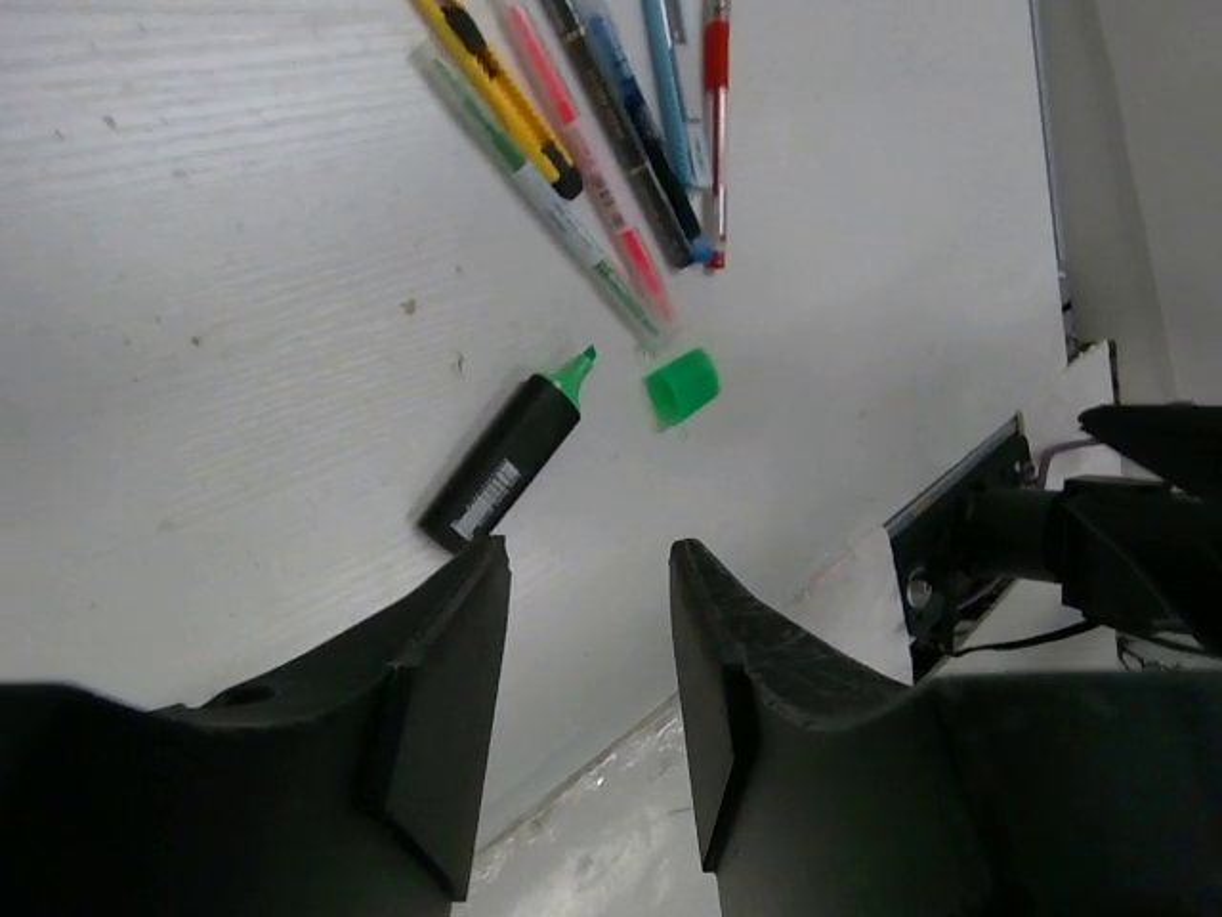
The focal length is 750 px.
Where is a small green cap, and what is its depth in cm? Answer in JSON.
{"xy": [684, 383], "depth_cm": 33.4}
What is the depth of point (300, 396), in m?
0.243
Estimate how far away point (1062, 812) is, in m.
0.031
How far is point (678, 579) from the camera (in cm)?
12.4
